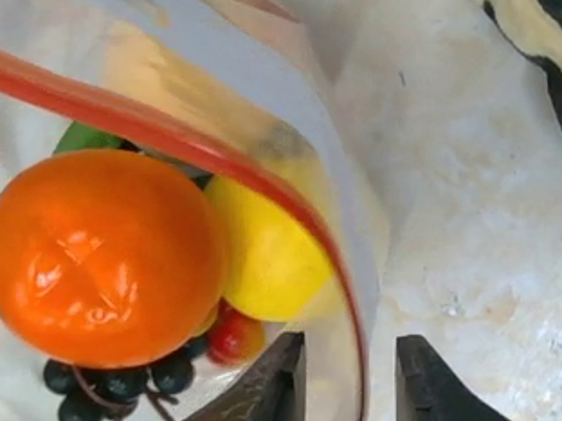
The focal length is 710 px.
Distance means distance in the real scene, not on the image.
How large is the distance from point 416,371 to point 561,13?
0.200 m

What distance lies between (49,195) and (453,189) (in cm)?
19.6

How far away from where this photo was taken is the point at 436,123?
350mm

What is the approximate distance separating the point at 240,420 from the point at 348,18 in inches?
11.53

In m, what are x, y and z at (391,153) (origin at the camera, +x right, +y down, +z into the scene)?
(0.056, -0.029, 0.355)

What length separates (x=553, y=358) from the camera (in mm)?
344

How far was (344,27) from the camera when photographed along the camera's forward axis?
0.357 metres

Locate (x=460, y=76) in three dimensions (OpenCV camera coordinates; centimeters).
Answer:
(8.9, -6.7, 34.6)

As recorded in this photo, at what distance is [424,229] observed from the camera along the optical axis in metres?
0.354

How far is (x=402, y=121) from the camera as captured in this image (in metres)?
0.353

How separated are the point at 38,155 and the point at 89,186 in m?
0.167

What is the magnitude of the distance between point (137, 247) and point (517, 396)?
0.718 feet

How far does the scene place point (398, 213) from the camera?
356 mm

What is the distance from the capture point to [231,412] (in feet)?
0.316

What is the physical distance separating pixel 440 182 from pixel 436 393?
0.851 ft

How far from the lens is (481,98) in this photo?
13.56 inches

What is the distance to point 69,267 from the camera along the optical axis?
0.766 feet

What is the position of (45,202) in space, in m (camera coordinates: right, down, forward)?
(-0.075, -0.002, 0.237)
